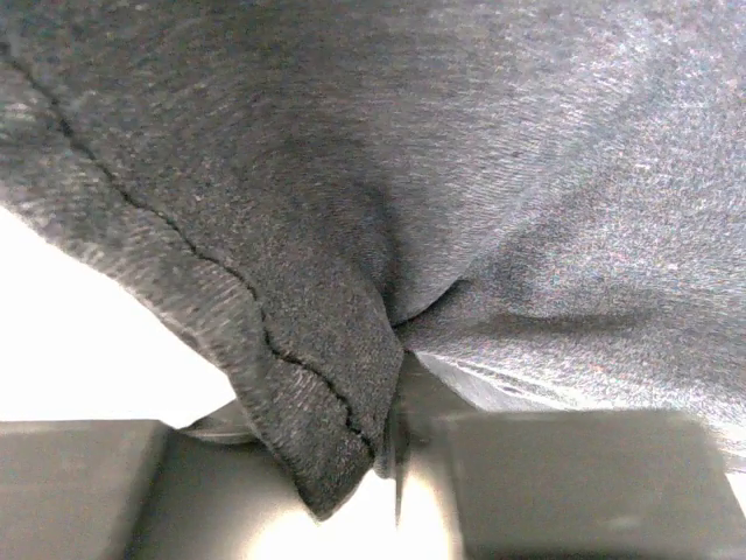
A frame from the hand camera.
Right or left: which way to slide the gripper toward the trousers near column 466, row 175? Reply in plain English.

Relative to my fingers, the trousers near column 466, row 175 is on my right.

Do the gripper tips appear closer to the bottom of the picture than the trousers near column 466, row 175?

Yes.

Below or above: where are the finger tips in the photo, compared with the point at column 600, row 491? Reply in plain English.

The finger tips appear above the point at column 600, row 491 in the photo.

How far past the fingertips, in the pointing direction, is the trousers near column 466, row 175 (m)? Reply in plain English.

Along the gripper's pointing direction, the trousers near column 466, row 175 lies ahead of the fingertips by 0.007 metres.

